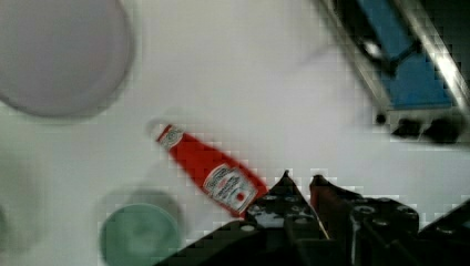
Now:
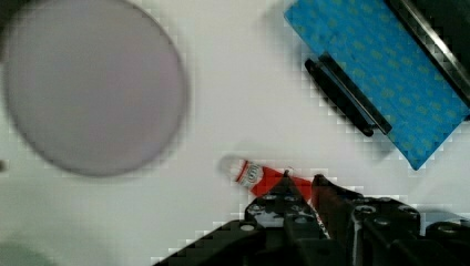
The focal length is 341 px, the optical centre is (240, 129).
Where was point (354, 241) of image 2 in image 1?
on the gripper
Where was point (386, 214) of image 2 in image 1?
on the gripper
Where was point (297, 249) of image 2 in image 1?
on the gripper
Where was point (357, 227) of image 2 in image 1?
on the gripper
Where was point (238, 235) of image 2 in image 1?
on the gripper
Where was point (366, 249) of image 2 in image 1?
on the gripper
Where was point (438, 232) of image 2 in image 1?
on the gripper
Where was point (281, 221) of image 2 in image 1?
on the gripper
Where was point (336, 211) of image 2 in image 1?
on the gripper
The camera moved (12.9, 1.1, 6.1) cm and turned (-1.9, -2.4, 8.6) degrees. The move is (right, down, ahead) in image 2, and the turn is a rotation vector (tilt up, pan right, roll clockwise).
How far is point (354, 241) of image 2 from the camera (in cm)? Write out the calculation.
Same point in image 1: it moves with the camera, so can't triangulate
Depth by eye ≈ 13.0 cm
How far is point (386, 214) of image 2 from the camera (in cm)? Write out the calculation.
Same point in image 1: it moves with the camera, so can't triangulate
Depth by eye ≈ 12.1 cm
